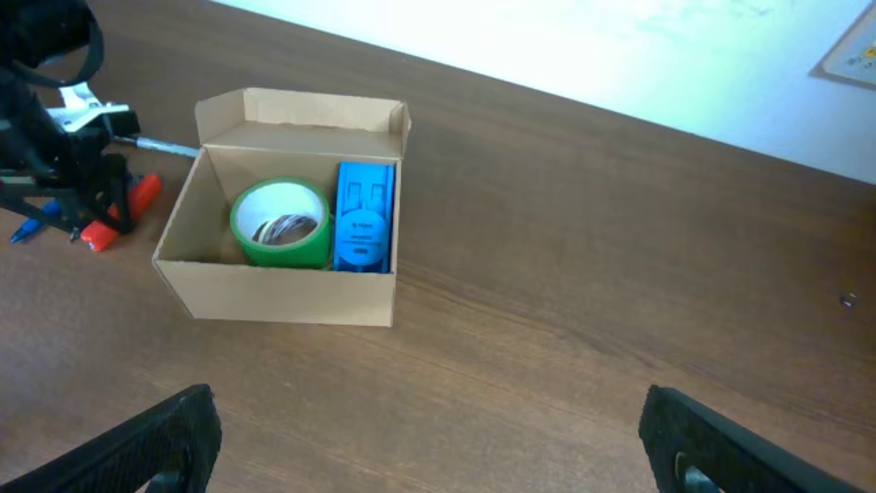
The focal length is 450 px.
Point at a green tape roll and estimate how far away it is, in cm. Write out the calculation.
Position in the image: (284, 197)
Edge pixels: (232, 223), (330, 223)
Size in the image = 330 - 232 = 98 px
Real size ≈ 9.2 cm
Distance from the camera = focal length * real size / size in the image = 450 * 9.2 / 98 = 42.2 cm
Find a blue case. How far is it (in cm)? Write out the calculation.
Position in the image: (366, 180)
Edge pixels: (337, 216), (391, 219)
Size in the image = sqrt((391 - 337)^2 + (219 - 216)^2) = 54 px
Real size ≈ 5.2 cm
Distance from the camera = focal length * real size / size in the image = 450 * 5.2 / 54 = 43.3 cm
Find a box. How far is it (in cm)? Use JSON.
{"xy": [275, 134], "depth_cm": 45.1}
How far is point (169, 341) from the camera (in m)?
0.410
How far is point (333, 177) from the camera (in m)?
0.449
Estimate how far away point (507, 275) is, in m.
0.496
